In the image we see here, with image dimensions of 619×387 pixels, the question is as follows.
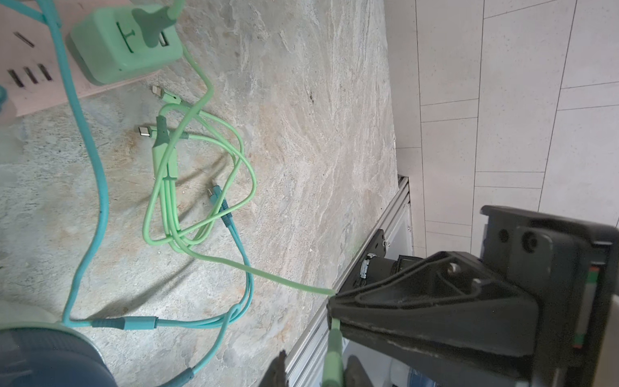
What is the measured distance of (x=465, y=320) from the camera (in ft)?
0.356

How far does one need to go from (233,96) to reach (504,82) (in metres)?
0.549

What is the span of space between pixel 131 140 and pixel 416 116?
618 mm

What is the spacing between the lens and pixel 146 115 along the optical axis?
0.705 ft

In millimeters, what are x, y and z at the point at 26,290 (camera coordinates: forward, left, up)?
(165, 171, -55)

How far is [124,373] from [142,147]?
0.544ft

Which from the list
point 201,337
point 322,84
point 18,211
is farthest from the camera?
point 322,84

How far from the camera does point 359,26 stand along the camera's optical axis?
470 mm

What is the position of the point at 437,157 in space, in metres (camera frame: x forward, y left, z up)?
(0.685, -0.325, 0.083)

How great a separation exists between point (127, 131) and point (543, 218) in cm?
26.0

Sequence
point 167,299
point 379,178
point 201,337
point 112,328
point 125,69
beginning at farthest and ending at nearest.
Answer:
point 379,178 > point 201,337 > point 167,299 > point 112,328 > point 125,69

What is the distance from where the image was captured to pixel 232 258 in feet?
0.949

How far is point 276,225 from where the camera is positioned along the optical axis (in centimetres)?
34.0

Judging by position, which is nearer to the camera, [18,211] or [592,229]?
[592,229]

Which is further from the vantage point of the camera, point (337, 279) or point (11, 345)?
point (337, 279)

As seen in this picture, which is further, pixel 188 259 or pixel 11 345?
pixel 188 259

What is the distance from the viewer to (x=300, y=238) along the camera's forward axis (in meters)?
0.382

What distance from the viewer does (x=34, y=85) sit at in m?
0.147

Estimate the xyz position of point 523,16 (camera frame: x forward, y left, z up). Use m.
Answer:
(0.487, -0.378, 0.290)

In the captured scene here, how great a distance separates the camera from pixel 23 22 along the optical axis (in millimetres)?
147

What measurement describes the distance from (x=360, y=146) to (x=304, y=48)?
0.666ft

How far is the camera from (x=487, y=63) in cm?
54.4

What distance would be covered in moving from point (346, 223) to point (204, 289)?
11.21 inches
